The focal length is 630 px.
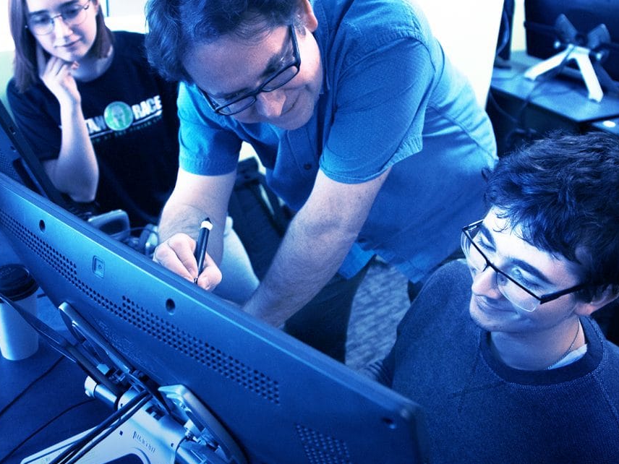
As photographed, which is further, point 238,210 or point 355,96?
point 238,210

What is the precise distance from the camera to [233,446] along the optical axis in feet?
2.24

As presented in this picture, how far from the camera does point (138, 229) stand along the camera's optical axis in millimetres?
1610

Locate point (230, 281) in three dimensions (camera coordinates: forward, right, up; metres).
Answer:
(1.59, -0.20, -0.12)

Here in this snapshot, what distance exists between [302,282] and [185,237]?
0.22 metres

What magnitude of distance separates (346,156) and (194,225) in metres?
0.35

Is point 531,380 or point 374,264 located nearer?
point 531,380

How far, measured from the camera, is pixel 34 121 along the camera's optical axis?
1773mm

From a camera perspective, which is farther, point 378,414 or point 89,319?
point 89,319

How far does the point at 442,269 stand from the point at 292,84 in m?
0.50

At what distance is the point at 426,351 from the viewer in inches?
45.7

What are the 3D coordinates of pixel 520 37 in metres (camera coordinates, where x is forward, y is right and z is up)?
(3.42, 1.14, 1.05)

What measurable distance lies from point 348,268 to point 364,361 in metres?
0.77

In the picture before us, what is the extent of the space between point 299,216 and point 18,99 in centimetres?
109

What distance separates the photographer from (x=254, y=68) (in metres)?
0.87

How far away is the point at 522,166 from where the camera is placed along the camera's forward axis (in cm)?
98

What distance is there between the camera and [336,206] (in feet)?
3.44

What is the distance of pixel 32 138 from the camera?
69.7 inches

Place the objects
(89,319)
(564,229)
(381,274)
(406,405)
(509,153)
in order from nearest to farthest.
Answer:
1. (406,405)
2. (89,319)
3. (564,229)
4. (509,153)
5. (381,274)

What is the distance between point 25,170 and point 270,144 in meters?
0.46

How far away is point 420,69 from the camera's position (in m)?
1.04

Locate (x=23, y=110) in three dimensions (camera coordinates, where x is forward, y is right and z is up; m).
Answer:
(1.76, -0.79, 0.34)

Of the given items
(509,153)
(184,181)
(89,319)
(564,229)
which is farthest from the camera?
(184,181)
